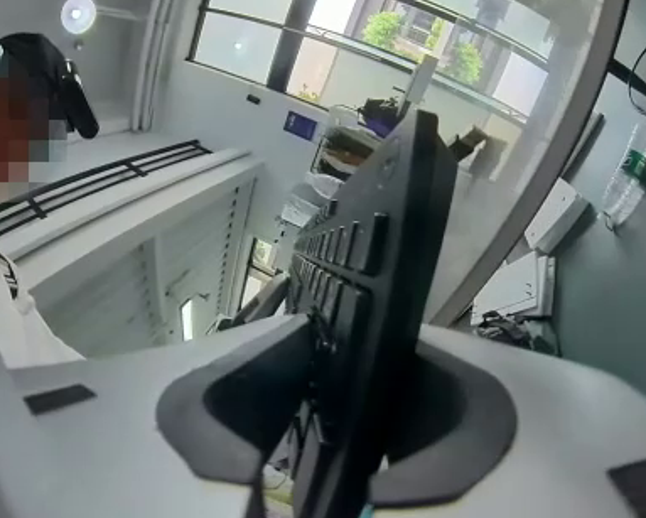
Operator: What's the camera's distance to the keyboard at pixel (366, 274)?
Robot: 3.2 in.
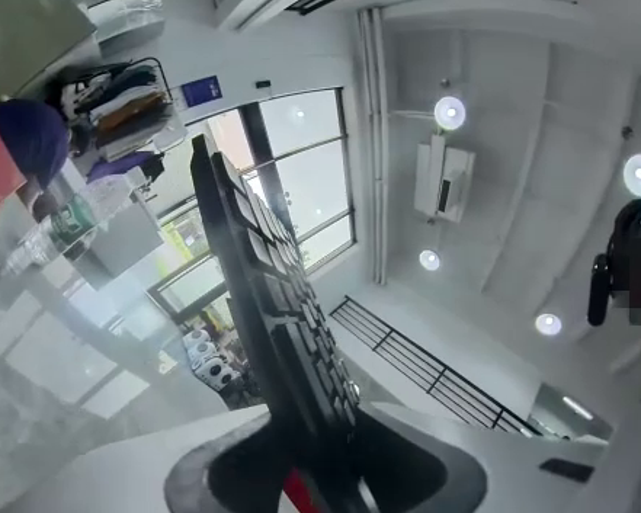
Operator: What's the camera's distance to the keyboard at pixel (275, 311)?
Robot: 3.0 in.
